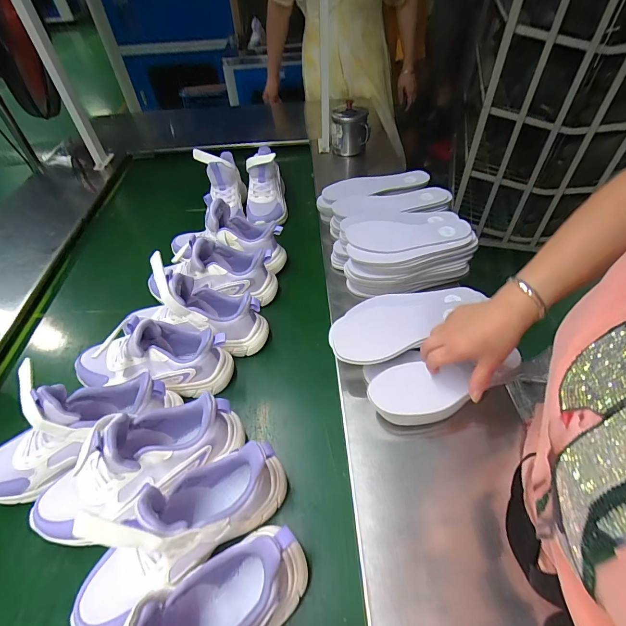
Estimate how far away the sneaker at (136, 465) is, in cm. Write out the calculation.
Edges: (31, 528), (228, 401)
Physical size parallel to the image plane ≈ 27.5 cm
Size in pixels = √((228 − 31)² + (528 − 401)²) = 234 px
Focal length ≈ 350 px
Depth = focal length × physical size / size in pixels = 350 × 27.5 / 234 = 41.1 cm
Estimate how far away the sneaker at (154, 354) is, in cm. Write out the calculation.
Edges: (79, 356), (233, 373)
Physical size parallel to the image plane ≈ 23.1 cm
Size in pixels = √((233 − 79)² + (373 − 356)²) = 155 px
Depth = focal length × physical size / size in pixels = 350 × 23.1 / 155 = 52.2 cm
